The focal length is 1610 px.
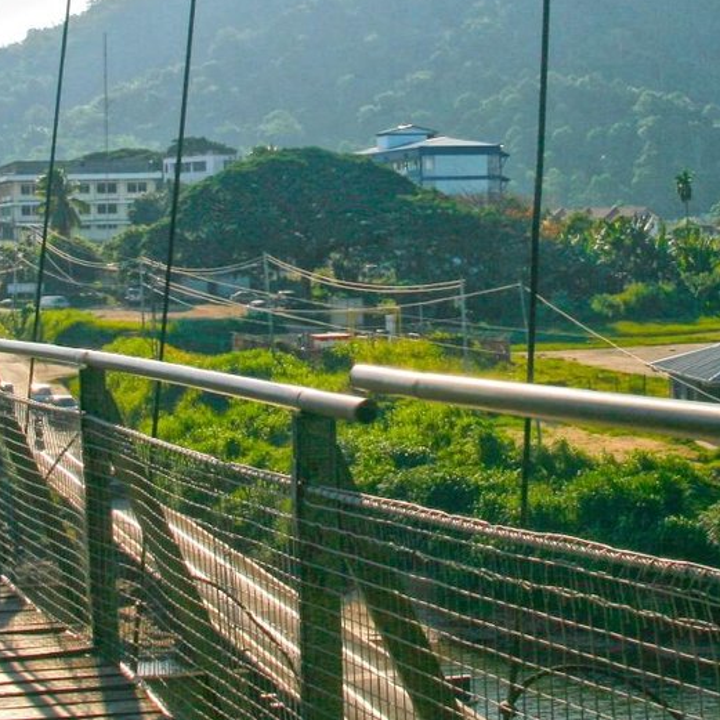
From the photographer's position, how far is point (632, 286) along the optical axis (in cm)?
5929

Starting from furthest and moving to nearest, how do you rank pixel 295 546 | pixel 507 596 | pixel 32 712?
pixel 32 712 → pixel 295 546 → pixel 507 596

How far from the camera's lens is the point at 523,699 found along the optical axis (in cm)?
258

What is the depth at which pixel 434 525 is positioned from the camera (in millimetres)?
2561

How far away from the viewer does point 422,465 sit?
2887cm

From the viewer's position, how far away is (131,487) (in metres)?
4.02

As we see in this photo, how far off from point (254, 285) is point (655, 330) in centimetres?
1583

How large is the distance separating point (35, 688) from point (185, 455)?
2.72 ft

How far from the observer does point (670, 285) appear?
194 ft

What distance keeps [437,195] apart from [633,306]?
35.5 feet

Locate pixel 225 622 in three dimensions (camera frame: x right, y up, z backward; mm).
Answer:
(-289, -564, -3518)

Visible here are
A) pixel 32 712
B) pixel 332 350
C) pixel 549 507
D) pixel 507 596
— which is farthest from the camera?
pixel 332 350

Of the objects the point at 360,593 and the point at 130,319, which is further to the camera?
the point at 130,319

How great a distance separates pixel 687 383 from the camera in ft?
125

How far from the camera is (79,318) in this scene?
5171cm

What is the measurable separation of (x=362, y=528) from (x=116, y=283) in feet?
198

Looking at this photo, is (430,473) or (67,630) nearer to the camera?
(67,630)

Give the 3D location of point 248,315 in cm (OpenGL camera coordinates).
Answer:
(-386, 154, -5543)

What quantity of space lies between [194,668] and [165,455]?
49 cm

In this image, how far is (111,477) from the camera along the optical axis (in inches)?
165

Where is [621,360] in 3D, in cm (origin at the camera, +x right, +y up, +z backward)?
(827, 2, -5109)

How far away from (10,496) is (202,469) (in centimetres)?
188

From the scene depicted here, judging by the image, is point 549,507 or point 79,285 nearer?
point 549,507
